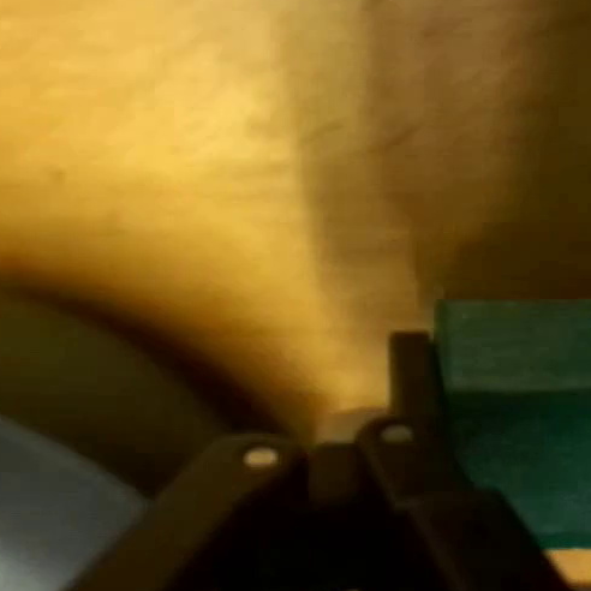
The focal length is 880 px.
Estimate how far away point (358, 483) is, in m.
0.120
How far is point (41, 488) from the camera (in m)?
0.247
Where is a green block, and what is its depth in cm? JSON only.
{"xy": [572, 431], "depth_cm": 14.4}
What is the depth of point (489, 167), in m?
0.185
